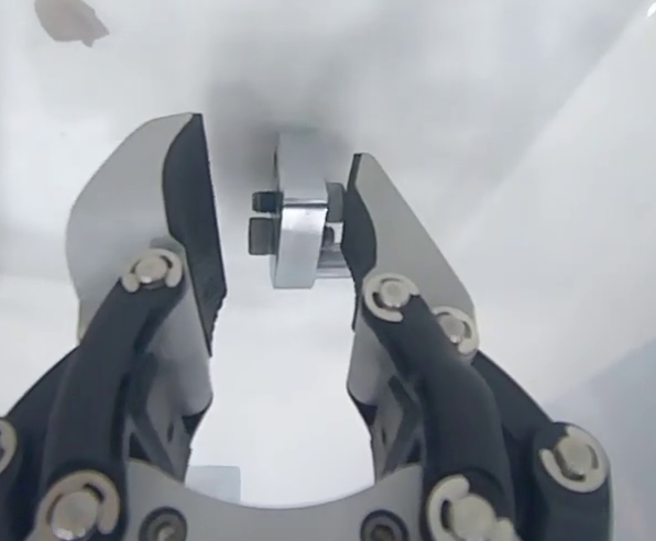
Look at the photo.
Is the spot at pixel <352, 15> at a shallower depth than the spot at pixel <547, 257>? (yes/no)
Yes
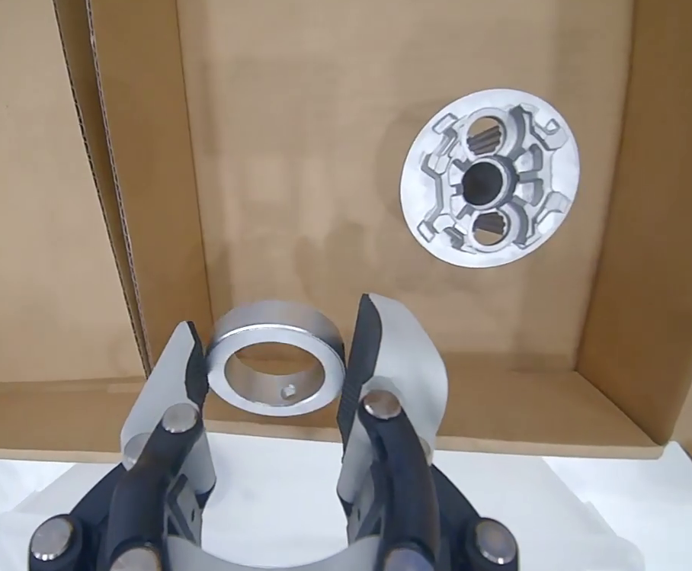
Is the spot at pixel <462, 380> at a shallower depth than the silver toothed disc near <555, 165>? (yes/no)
No
